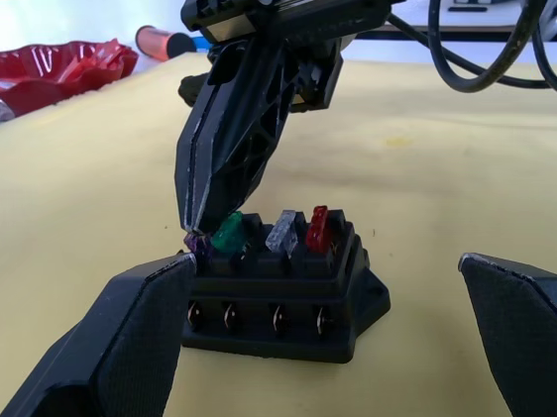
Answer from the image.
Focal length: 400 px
1. Hey, how wide's the green fuse near <230, 239>? A rough figure will do.
1 cm.
2. The red fuse near <318, 234> is how far from the camera?
A) 13 cm
B) 3 cm
C) 6 cm
A) 13 cm
3. How far does the green fuse near <230, 239> lie from the point of view of this shot?
A) 7 cm
B) 2 cm
C) 14 cm
D) 3 cm
C) 14 cm
